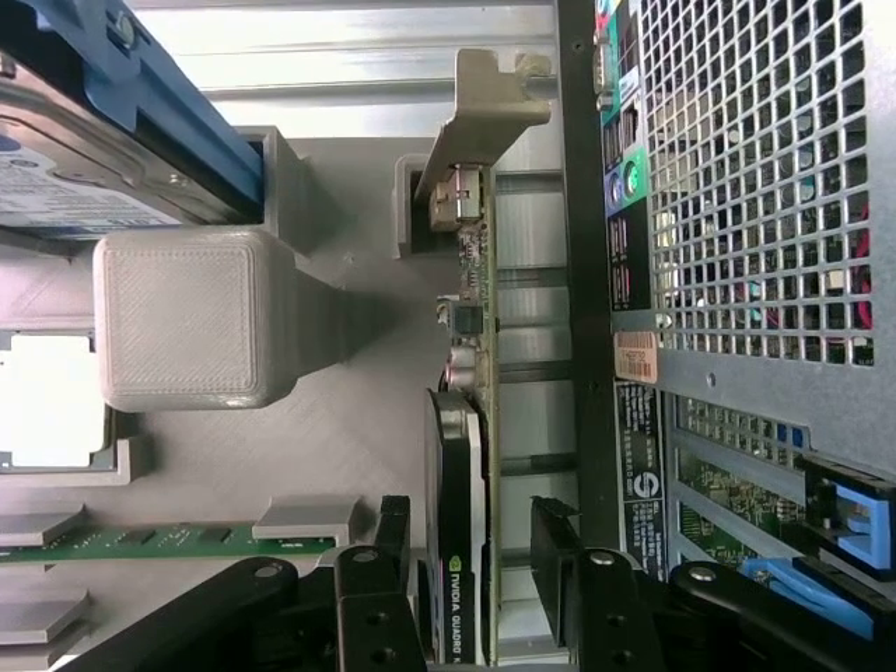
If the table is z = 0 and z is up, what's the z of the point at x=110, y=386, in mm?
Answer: 142 millimeters
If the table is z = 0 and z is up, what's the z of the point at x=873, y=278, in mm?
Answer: 145 millimeters
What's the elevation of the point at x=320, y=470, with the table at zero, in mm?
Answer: 0 millimeters
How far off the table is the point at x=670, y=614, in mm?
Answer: 143 millimeters
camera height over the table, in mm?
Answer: 230 millimeters
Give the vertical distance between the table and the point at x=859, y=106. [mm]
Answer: 144 millimeters
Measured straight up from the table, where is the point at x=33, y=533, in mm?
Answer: 23 millimeters
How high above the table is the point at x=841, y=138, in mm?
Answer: 140 millimeters
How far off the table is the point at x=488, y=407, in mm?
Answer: 81 millimeters
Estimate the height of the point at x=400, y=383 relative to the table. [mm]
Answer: 0 millimeters
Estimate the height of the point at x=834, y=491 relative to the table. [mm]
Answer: 137 millimeters
